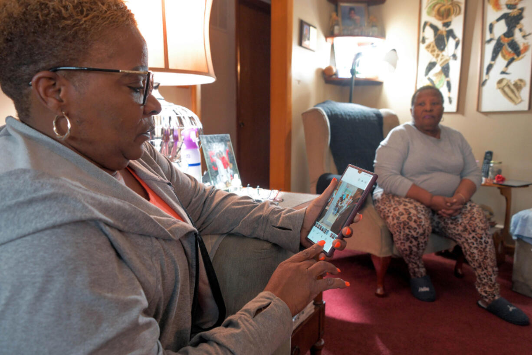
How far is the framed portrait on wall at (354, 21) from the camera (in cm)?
304.3
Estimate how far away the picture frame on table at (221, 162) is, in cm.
142.0
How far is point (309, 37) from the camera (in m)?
2.707
